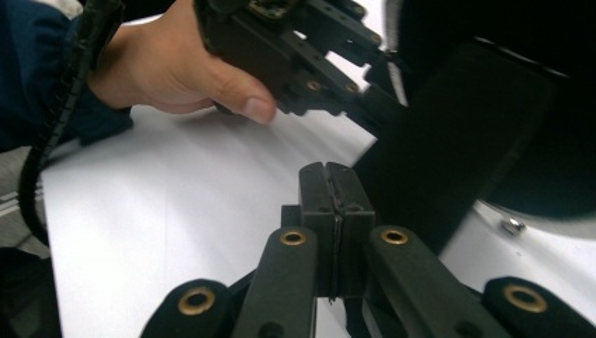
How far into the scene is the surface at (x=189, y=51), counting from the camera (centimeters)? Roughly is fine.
Approximately 16 cm.
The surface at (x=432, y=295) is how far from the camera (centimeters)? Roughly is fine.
Depth: 5 cm.
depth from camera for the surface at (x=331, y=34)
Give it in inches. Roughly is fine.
The depth is 7 in.
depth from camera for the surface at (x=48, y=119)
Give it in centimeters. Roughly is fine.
It's roughly 20 cm from the lens.
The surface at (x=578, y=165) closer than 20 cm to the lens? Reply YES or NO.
YES
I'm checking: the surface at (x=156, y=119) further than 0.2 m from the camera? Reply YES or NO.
YES
